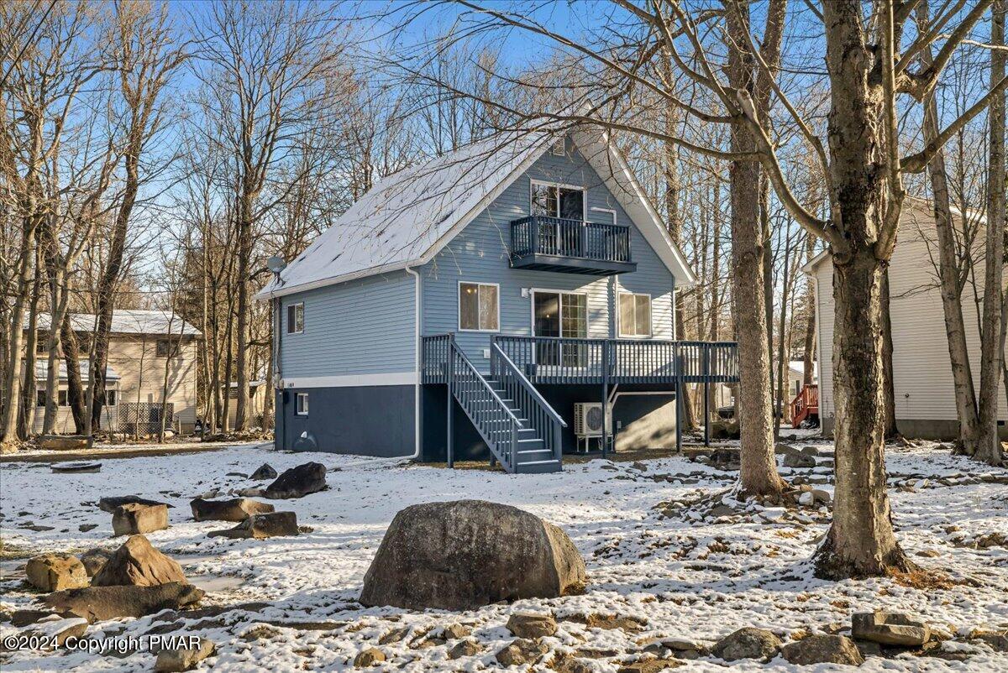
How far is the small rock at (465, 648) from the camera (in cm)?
540.6
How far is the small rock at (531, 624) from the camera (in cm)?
571.9
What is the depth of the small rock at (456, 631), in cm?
573.8
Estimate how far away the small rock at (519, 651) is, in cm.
527.7
